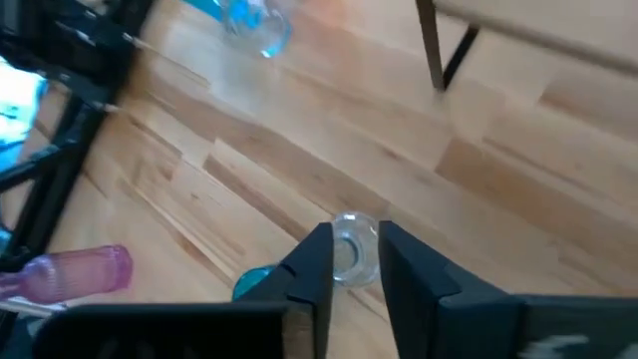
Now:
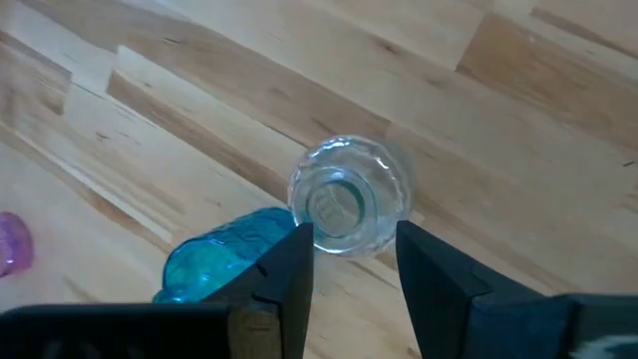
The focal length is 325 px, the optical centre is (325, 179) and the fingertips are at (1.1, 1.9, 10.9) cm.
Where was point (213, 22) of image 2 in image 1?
[280, 130]
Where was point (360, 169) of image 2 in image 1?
[359, 232]
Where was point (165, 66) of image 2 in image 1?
[246, 155]
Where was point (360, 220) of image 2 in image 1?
[355, 263]
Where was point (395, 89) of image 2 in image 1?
[394, 181]
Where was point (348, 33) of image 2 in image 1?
[365, 142]
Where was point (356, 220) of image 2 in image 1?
[353, 263]
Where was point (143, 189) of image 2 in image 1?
[217, 236]
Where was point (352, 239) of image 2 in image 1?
[350, 273]
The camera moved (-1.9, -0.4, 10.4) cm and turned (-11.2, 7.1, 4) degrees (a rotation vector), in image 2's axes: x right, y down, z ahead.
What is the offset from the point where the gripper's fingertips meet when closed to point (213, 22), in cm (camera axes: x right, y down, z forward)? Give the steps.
Same point in image 1: (280, 130)
Lens distortion: small
With the camera's turn undone = (280, 130) rotated by (11.2, -7.1, -4) degrees = (229, 65)
Parallax in y = 65 - 22 = 43 px
Pixels from centre = 65 - 179 = -114 px
Depth = (focal length · move down - pixels from centre · move ahead) / parallax = (325 · (-0.4) - (-114) · 10.4) / 43 = (-130 - (-1185.6)) / 43 = 1055.6 / 43 = 24.5 cm
Right of the camera ≈ -8.5 cm
Down from the camera ≈ -12.0 cm
From the fingertips = (right, down, depth) - fingertips = (-8.5, -12.0, 24.5) - (1.1, 1.9, 10.9) = (-9.6, -13.9, 13.6) cm
Would the fingertips close on that exact spot? no
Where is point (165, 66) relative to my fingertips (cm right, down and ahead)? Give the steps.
Same point in image 1: (246, 155)
Lens distortion: small
With the camera's turn undone = (246, 155) rotated by (11.2, -7.1, -4) degrees = (194, 95)
Parallax in x = 194 - 165 = 29 px
Pixels from centre = 194 - 325 = -131 px
Depth = (focal length · move right - pixels from centre · move ahead) / parallax = (325 · (-1.9) - (-131) · 10.4) / 29 = (-617.5 - (-1362.4)) / 29 = 744.9 / 29 = 25.7 cm
Right of the camera = (x - centre x) · depth / focal length = (165 - 325) · 25.7 / 325 = -12.7 cm
Down from the camera = (y - centre y) · depth / focal length = (66 - 179) · 25.7 / 325 = -8.9 cm
From the fingertips = (right, down, depth) - fingertips = (-12.7, -8.9, 25.7) - (1.1, 1.9, 10.9) = (-13.8, -10.8, 14.8) cm
Would the fingertips close on that exact spot? no
